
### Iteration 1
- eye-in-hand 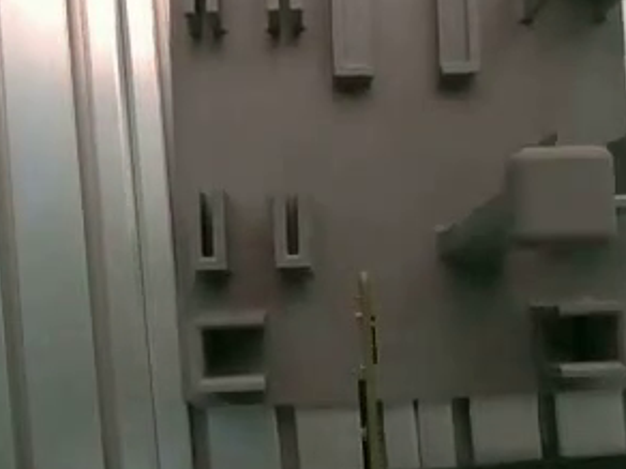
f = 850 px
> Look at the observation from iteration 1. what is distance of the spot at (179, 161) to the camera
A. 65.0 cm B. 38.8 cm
B

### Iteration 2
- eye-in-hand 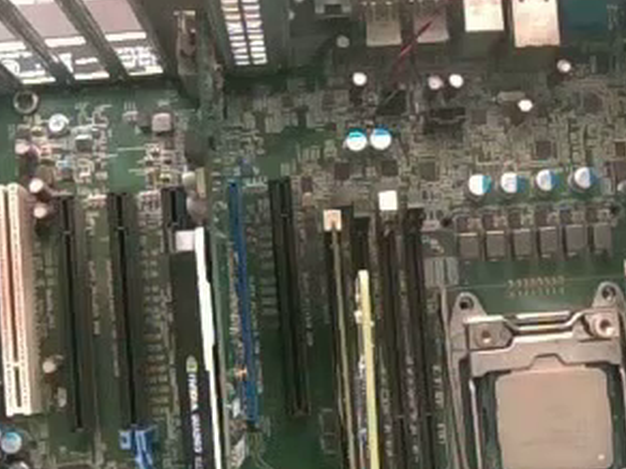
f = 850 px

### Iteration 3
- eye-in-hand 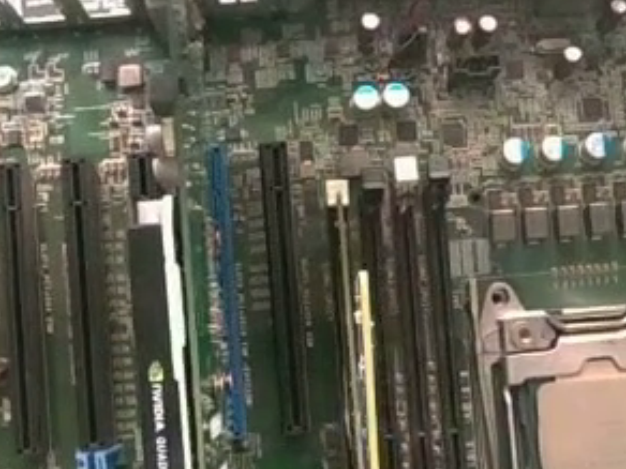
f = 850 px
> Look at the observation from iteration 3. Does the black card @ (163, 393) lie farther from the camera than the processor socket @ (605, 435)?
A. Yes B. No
B
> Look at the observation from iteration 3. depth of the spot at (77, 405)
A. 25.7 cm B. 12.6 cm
A
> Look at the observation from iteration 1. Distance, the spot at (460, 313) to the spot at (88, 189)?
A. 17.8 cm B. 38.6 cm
A
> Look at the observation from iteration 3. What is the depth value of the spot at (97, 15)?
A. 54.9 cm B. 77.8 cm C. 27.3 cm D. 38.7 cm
C
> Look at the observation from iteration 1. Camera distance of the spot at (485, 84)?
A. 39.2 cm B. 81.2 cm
A
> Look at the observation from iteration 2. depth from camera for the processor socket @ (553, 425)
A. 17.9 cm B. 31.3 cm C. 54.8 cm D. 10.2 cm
B
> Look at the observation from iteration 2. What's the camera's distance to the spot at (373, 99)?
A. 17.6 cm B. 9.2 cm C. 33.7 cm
C
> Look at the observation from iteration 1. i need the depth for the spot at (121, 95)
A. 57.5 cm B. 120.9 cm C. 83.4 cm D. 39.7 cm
D
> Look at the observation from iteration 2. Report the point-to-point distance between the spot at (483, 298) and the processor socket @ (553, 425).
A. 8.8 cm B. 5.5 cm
B
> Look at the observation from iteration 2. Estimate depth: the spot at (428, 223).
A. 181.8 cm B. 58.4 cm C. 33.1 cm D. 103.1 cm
C
